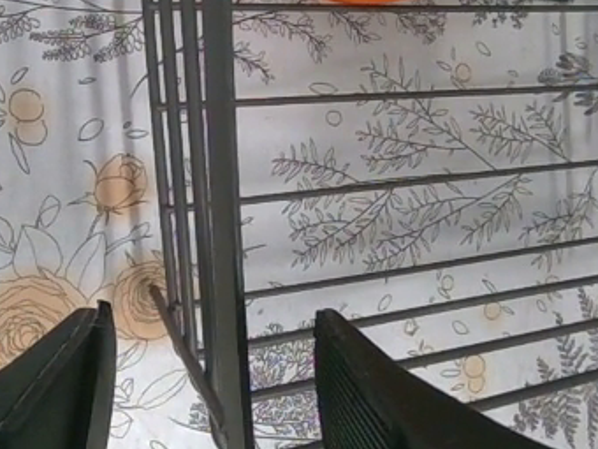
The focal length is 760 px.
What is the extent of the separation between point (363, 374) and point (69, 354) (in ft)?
0.141

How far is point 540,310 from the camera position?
0.334 m

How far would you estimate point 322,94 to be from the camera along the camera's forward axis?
0.903 feet

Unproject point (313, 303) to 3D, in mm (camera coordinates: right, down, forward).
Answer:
(5, 29, 279)

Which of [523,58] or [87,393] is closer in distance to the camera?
[87,393]

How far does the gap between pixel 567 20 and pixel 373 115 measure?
0.107 m

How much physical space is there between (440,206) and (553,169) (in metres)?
0.060

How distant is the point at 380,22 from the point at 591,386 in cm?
18.9

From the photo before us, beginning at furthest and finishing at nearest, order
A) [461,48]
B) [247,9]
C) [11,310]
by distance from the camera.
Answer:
[461,48] → [247,9] → [11,310]

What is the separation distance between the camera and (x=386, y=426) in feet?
0.285

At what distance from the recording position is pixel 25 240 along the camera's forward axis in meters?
0.228

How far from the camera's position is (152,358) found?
250 millimetres

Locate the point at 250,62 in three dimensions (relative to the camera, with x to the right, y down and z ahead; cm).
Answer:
(-1.7, -5.6, 26.2)

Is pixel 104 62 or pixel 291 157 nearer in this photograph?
pixel 104 62

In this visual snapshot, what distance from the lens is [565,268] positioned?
339mm

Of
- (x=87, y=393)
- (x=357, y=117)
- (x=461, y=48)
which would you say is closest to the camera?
(x=87, y=393)

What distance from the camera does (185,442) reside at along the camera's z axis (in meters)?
0.257

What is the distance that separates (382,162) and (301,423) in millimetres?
101

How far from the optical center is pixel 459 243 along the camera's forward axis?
1.016 ft

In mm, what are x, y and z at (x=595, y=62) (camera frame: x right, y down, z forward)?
(127, -70, 340)

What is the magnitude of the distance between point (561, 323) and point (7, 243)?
236 millimetres

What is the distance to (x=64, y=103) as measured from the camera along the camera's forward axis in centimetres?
23.1
